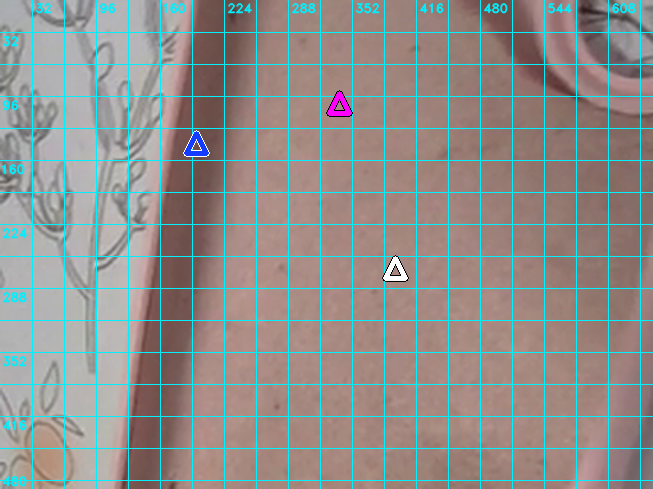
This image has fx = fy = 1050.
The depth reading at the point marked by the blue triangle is 0.16 m.
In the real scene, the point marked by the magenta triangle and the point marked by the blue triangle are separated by 0.02 m, point to point.
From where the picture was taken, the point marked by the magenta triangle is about 0.15 m away.
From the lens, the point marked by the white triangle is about 0.15 m away.
